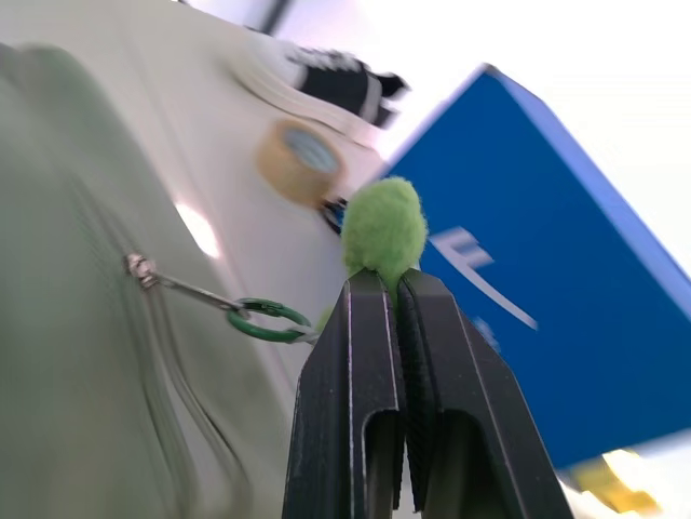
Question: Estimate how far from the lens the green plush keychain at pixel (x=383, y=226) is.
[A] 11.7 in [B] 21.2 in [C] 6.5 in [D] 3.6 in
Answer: D

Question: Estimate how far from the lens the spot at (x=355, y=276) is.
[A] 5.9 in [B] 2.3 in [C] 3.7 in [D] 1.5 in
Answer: C

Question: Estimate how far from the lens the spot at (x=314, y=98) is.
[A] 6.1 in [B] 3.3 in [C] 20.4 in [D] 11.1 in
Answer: C

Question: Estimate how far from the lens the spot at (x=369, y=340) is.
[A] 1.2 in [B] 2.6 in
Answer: B

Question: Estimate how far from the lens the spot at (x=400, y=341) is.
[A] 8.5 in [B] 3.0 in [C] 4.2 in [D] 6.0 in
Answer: B

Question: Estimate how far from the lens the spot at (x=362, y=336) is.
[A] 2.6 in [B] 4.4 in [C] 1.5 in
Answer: A

